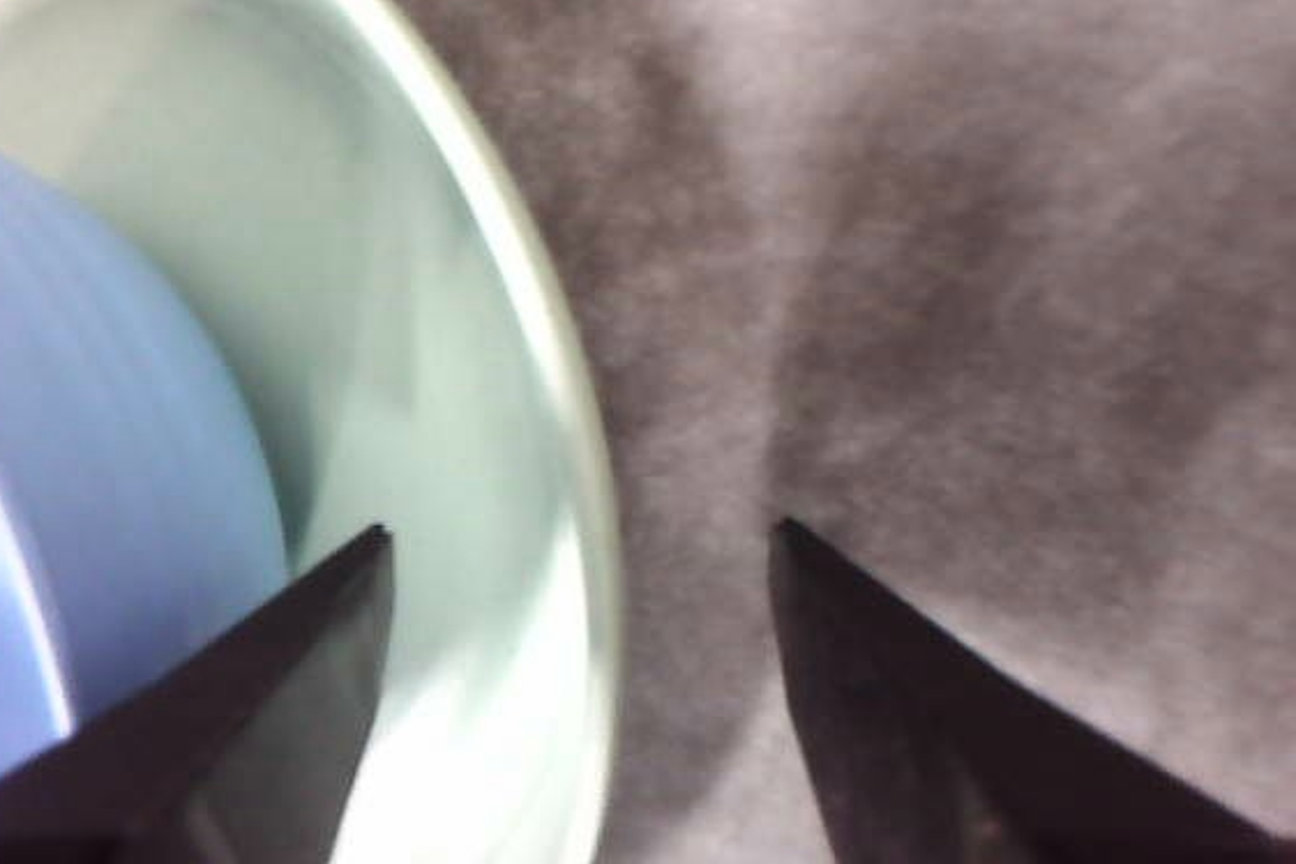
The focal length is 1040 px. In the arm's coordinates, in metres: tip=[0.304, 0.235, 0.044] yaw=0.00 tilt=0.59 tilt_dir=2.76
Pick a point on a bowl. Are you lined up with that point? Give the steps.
Bowl: pixel (54, 524)
Where the gripper would land: (584, 557)
Gap right in the image ≈ -0.030 m
Gap up in the image ≈ 0.013 m
Image right, in the arm's axes = (cos(yaw), sin(yaw)) = (cos(0.00), sin(0.00)) = (1.000, 0.000)
Image up, in the arm's axes = (-sin(yaw), cos(yaw)) = (0.000, 1.000)
Move = gap right × image right + gap up × image up = -0.030 × (1.000, 0.000) + 0.013 × (0.000, 1.000) = (-0.030, 0.013) m
Goal = tip + move = (0.304, 0.235) + (-0.030, 0.013) = (0.274, 0.248) m
Length of the move = √((-0.030)² + 0.013²) = 0.033 m
Lined up (within 0.02 m)? 0.033 ≥ 0.02, so no
